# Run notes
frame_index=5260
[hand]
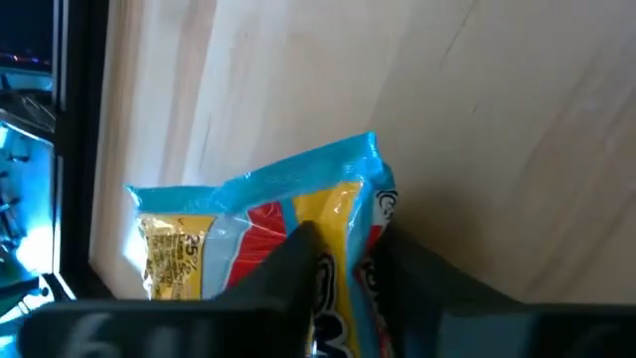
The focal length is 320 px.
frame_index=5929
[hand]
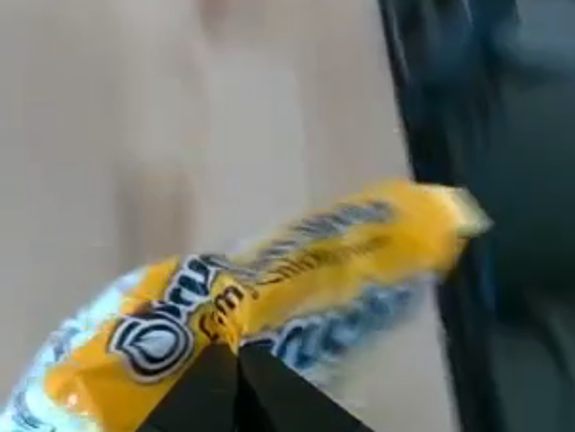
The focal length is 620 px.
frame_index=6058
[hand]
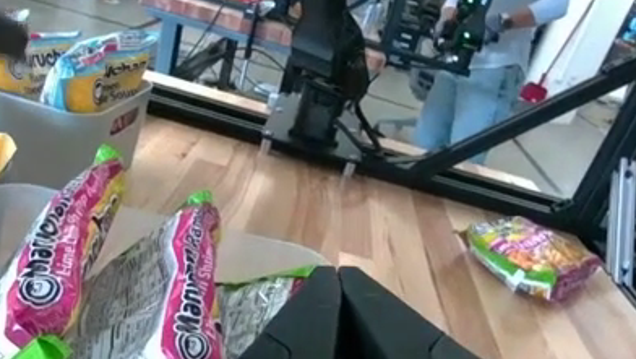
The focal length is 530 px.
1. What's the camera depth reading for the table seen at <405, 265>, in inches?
~19.2 in
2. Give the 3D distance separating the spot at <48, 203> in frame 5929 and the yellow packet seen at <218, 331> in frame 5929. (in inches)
~5.3 in
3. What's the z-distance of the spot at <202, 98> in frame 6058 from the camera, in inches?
~28.0 in
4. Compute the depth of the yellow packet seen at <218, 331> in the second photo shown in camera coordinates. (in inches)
~4.5 in
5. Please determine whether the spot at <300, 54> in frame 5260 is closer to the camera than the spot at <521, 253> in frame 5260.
No
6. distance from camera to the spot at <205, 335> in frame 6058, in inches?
~7.7 in
